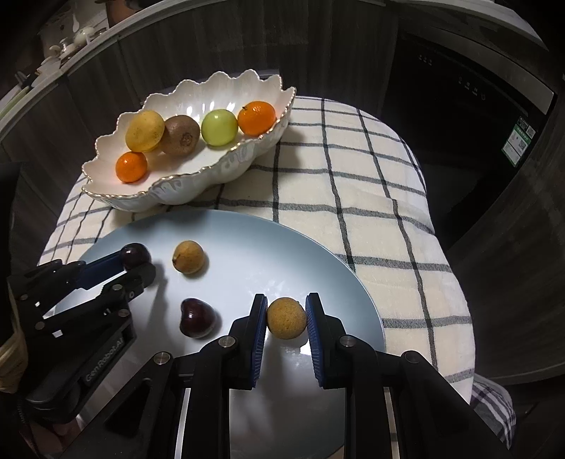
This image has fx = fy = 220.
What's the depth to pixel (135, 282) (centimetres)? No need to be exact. 13 cm
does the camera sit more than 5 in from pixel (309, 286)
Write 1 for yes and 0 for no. 1
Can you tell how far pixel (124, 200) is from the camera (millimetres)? 146 mm
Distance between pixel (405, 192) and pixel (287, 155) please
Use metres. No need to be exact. 0.15 m
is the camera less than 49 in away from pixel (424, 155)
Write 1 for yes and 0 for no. 1
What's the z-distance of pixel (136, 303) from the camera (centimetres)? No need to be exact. 16 cm
